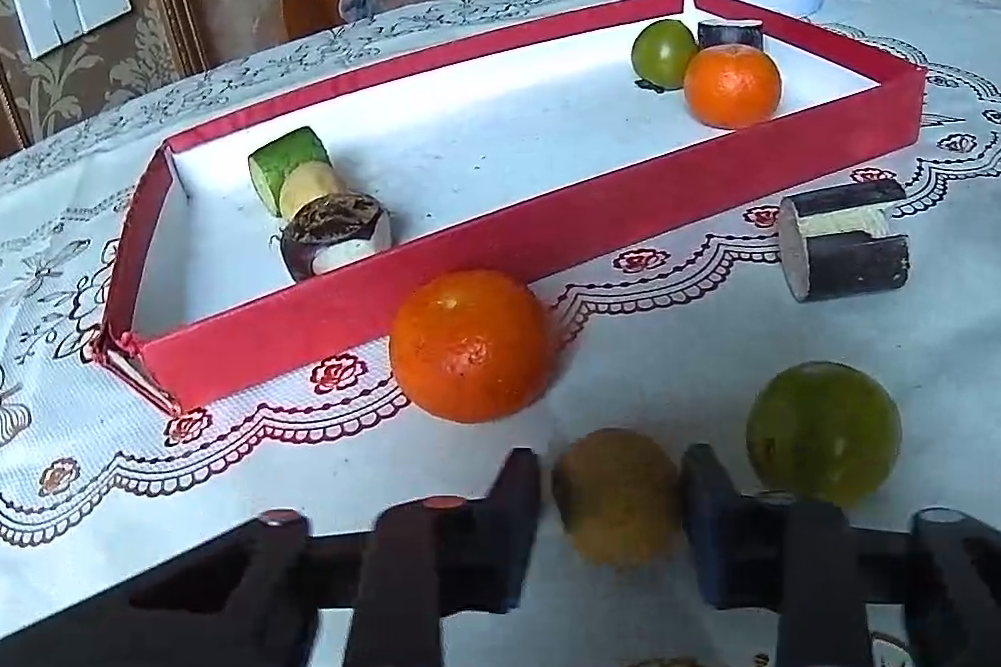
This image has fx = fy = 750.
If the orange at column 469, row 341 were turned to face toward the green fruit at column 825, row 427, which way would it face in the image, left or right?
right
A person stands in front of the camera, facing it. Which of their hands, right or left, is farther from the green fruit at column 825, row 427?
right
